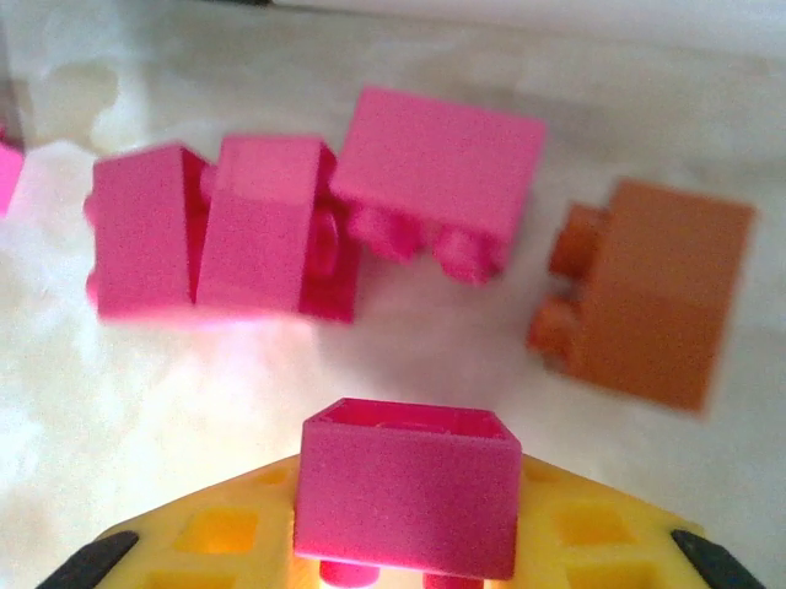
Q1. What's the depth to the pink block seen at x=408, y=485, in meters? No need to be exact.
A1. ~0.06 meters.

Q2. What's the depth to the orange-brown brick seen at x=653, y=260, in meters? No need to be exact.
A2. ~0.07 meters.

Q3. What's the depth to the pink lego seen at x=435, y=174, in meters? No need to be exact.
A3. ~0.08 meters.

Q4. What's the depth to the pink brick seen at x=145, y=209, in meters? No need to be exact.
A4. ~0.09 meters.

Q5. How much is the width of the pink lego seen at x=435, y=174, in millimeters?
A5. ~31 millimeters.

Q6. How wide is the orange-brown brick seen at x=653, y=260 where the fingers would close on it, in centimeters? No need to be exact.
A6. ~3 centimeters.

